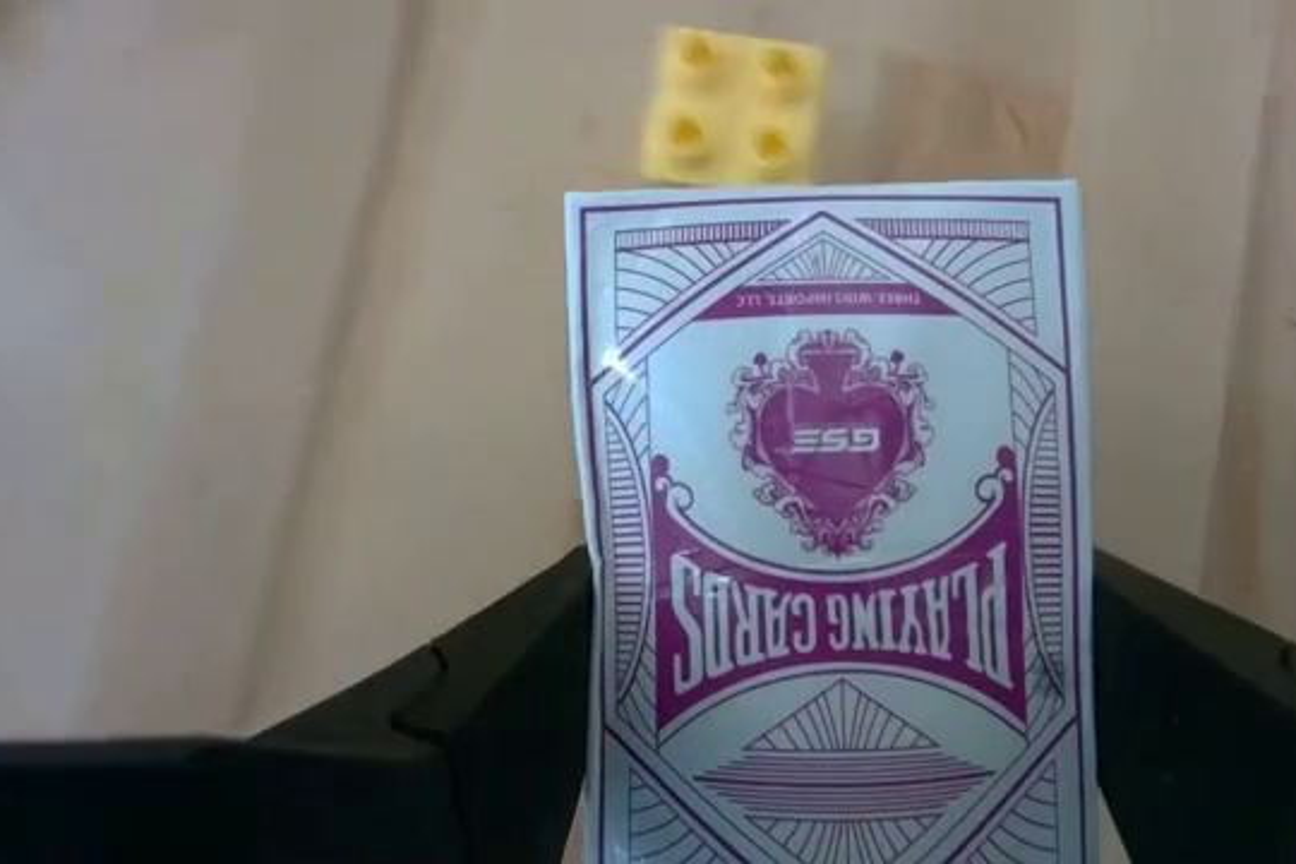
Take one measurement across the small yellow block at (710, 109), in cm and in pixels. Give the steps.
Real size ≈ 3.1 cm
Edge pixels: (651, 102), (816, 122)
Apparent size = √((816 − 651)² + (122 − 102)²) = 166 px
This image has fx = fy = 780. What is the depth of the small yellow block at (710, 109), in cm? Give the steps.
Depth = focal length × real size / apparent size = 780 × 3.1 / 166 = 14.6 cm
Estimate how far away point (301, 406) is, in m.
0.158
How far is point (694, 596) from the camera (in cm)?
8.8
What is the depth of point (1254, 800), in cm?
6.5
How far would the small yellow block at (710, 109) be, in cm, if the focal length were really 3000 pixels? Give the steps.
Depth = focal length × real size / apparent size = 3000 × 3.1 / 166 = 56.0 cm
